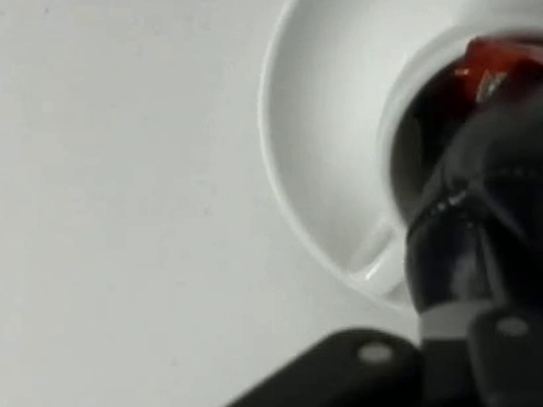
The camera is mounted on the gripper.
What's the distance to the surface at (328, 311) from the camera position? Roughly 0.281 meters.
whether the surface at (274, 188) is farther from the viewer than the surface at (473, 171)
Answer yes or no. Yes.
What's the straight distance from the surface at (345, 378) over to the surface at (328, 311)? Roughly 0.167 meters.
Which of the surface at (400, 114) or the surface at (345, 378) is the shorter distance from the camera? The surface at (345, 378).
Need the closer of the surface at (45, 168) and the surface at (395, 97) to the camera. The surface at (395, 97).
